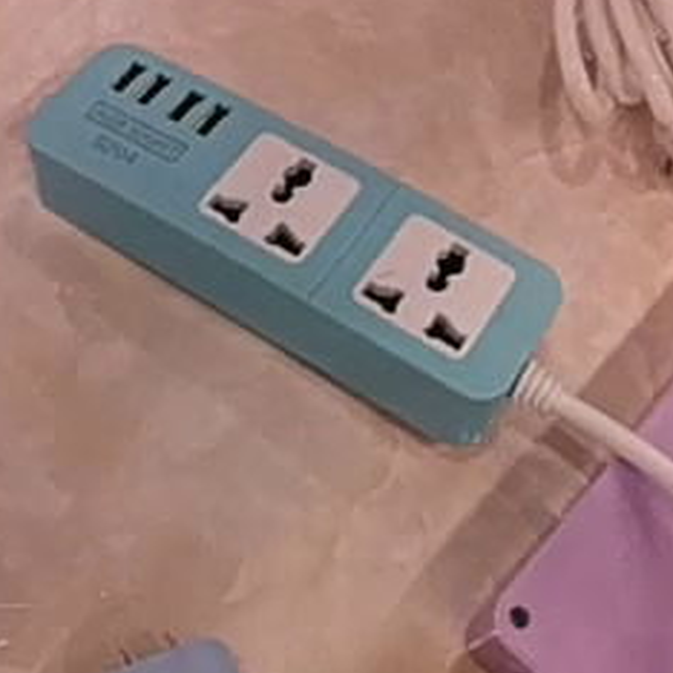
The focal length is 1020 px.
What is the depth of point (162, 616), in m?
0.27
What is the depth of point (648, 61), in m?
0.28
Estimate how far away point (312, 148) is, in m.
0.27
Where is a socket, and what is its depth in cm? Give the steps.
Pixel: (245, 208)
Opposite edges: (235, 318), (335, 146)
Span in pixels = √((335 - 235)² + (318 - 146)²) = 199 px
True span ≈ 5.6 cm
Distance from the camera = focal length × true span / span in pixels = 1020 × 5.6 / 199 = 28.7 cm
